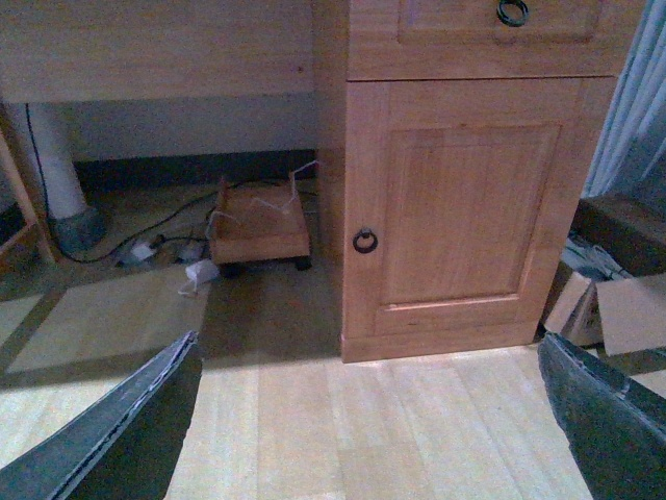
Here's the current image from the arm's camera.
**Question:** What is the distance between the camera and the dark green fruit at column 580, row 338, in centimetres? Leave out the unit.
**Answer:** dark green fruit not visible

**Question:** Find the shut cupboard door and give the pixel.
**Answer:** column 458, row 219

